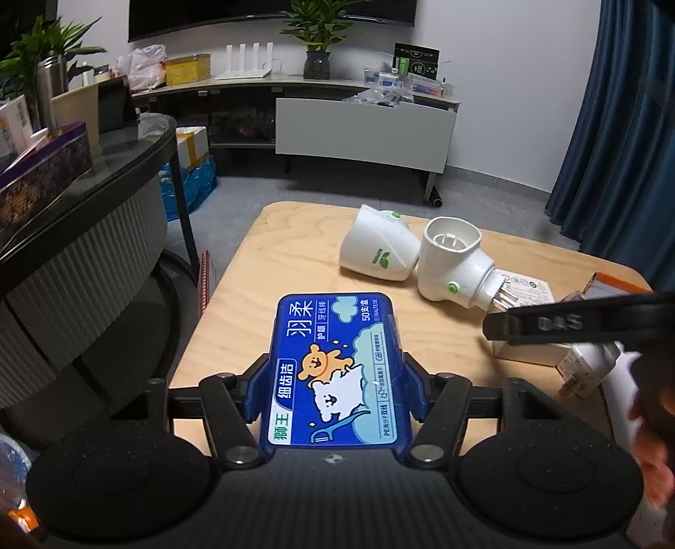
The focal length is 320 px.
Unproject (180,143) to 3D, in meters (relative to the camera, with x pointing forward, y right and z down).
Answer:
(0.851, -0.502, -0.471)

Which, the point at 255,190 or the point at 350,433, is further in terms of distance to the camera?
the point at 255,190

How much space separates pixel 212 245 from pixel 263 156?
703 millimetres

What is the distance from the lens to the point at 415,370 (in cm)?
11.6

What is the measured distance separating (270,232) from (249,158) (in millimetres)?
1249

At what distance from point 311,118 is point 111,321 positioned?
2.718 feet

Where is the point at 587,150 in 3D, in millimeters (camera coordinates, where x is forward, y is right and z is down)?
(953, 1110, -614)

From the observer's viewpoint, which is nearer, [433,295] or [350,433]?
[350,433]

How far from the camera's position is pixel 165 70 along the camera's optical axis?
0.94m

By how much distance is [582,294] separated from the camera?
0.717ft

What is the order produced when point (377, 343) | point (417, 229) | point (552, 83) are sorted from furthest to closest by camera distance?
point (552, 83)
point (417, 229)
point (377, 343)

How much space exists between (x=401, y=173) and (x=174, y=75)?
1.12 meters

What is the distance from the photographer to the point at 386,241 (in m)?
0.22

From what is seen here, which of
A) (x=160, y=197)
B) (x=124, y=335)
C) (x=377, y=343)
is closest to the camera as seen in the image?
(x=377, y=343)

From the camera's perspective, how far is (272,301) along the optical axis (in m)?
0.22

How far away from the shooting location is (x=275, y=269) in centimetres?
25.0

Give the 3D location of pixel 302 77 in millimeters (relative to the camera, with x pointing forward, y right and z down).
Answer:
(1002, -129, -809)

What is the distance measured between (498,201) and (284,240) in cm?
136.5

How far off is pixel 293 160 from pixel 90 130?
1106 millimetres

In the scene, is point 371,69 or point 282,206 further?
point 371,69

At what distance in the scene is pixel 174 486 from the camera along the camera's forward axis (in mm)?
45

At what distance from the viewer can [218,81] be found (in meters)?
0.96

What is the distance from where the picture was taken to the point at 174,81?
3.201 feet
